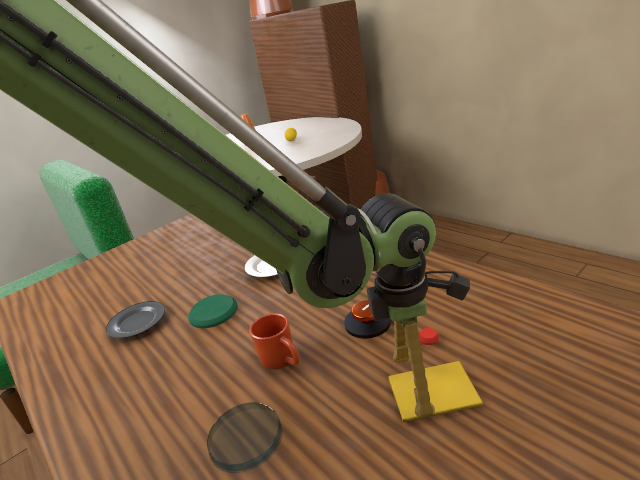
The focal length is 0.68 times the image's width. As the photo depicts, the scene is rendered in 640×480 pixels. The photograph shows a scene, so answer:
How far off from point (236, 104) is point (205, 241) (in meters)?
2.202

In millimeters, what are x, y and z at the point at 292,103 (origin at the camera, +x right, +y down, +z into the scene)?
(-178, -882, 2850)

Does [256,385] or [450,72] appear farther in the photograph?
[450,72]

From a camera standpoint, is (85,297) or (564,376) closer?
(564,376)

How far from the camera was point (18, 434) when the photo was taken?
1.842 meters

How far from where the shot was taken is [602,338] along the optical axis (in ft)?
2.354

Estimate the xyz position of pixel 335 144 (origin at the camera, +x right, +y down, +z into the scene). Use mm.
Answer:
(74, -457, 2110)

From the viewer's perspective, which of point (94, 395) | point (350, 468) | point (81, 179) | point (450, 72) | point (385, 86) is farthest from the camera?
point (385, 86)

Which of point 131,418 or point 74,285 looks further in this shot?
point 74,285

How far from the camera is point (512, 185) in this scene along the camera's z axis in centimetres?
245.1

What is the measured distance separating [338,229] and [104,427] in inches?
22.93

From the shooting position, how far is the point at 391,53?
2658 mm

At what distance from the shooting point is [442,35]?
7.785ft

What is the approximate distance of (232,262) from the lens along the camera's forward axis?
117.7 cm

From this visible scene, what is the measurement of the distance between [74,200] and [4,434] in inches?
40.87

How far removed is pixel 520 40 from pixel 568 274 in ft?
3.755

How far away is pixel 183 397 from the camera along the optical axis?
767mm

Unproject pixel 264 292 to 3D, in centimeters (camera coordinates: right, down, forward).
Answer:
(-12.8, 12.1, 101.8)

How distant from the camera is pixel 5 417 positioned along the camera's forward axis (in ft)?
6.386

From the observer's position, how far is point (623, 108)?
6.274 ft

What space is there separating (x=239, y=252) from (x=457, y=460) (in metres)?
0.801

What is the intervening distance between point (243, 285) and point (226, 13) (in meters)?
2.642

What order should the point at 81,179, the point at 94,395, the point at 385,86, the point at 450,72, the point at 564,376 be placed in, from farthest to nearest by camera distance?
the point at 385,86
the point at 450,72
the point at 81,179
the point at 94,395
the point at 564,376
